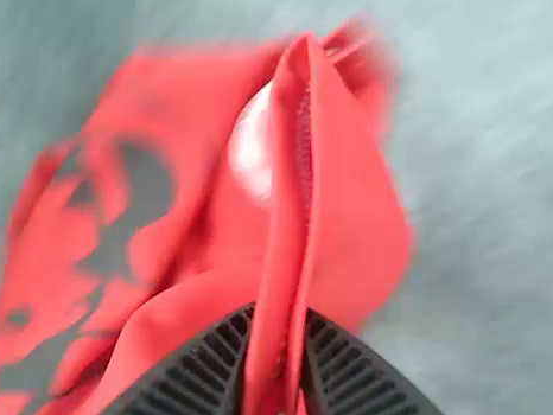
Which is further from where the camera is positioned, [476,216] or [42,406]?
[476,216]

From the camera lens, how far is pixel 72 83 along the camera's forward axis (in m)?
0.262

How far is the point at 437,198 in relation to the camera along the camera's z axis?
274 millimetres

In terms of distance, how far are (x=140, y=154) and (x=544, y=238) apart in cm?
20.8

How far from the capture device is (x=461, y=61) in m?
0.277

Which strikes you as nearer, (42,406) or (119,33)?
(42,406)

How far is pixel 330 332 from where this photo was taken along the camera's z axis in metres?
0.118

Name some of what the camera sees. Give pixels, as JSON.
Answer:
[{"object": "red shirt", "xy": [167, 240]}]

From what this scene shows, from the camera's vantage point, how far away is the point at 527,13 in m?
0.279

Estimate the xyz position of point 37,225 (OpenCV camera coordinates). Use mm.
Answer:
(-102, 8, 239)

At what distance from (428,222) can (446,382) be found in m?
0.083

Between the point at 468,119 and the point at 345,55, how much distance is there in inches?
2.84

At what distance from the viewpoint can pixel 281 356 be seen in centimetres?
12.2

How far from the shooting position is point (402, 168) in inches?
10.75

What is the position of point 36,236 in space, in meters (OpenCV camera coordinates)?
(-0.102, 0.013, 0.239)

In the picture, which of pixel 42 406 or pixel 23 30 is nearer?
pixel 42 406

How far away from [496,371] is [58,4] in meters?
0.281

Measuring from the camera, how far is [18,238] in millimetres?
246
